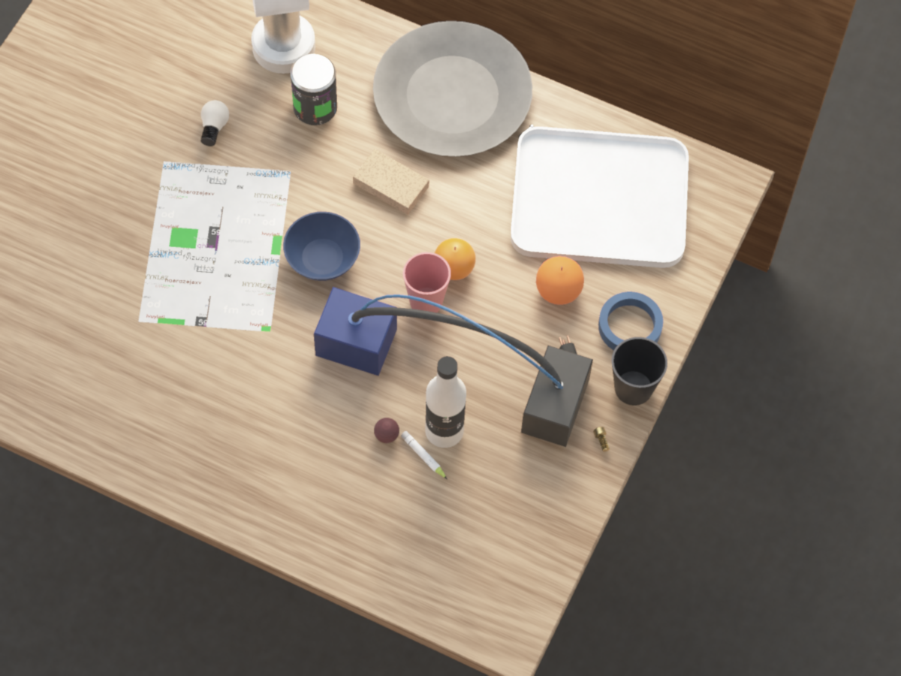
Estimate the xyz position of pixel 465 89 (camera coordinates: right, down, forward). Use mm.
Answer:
(26, -417, 3610)

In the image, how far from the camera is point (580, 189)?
3.529 m

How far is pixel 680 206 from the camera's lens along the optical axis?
351.9 cm

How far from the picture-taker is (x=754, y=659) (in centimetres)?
399.4

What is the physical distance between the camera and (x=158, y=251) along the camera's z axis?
3.464 metres

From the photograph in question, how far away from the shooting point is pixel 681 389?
423.9 centimetres

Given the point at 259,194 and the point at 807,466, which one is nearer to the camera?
the point at 259,194

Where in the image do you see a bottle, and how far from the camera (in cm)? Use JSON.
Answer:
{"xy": [445, 405], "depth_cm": 319.0}

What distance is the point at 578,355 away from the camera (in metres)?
3.313

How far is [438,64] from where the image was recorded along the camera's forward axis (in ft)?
11.913

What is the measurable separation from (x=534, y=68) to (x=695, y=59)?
382 mm

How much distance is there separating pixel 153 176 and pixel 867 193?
163.6 centimetres

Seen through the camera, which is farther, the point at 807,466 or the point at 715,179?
the point at 807,466

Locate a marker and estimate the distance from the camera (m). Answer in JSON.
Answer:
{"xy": [423, 454], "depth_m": 3.303}

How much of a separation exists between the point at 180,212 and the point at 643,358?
2.596 ft

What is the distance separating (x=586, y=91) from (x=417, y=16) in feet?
1.180

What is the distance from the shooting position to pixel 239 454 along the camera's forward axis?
130.28 inches

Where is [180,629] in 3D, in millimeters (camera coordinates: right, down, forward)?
(-502, 542, 3997)
